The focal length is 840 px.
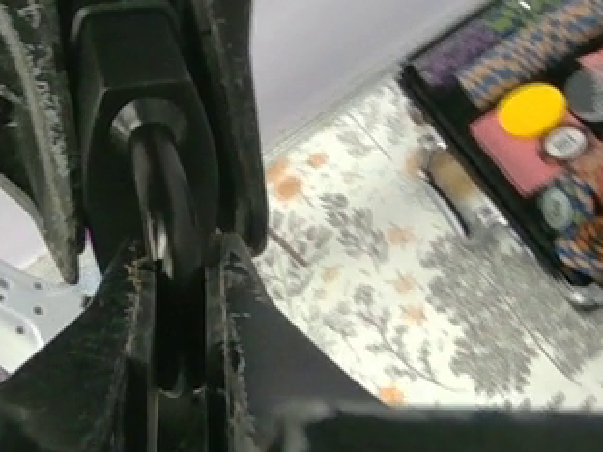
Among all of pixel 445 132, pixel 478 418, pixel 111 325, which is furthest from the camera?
pixel 445 132

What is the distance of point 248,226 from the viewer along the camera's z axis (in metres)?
0.17

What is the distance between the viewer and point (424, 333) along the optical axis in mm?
628

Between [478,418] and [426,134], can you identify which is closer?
[478,418]

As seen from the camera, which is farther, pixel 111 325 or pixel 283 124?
pixel 283 124

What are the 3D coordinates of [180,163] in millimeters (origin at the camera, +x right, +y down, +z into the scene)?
(-21, -11, 140)

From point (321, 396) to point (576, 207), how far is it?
1.750 ft

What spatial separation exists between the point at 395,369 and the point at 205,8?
0.48 metres

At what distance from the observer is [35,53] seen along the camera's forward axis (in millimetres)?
158

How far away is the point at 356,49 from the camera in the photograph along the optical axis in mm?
887

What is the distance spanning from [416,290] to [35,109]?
0.52 metres

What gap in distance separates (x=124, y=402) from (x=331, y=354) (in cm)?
58.8

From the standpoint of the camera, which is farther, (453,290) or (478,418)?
(453,290)

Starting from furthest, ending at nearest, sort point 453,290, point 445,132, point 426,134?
point 426,134 → point 445,132 → point 453,290

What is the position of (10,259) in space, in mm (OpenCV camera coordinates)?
(-327, 39, 913)

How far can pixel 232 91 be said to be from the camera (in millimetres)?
170

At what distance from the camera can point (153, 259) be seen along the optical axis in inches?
4.91

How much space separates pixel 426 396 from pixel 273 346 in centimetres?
52.3

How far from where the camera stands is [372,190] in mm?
735

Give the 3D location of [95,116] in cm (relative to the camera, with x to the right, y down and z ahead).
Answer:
(-3.7, -1.9, 14.5)

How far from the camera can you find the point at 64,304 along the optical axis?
56.8 cm

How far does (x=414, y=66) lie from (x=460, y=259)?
18.1cm

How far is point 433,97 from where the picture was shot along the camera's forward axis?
0.71 meters
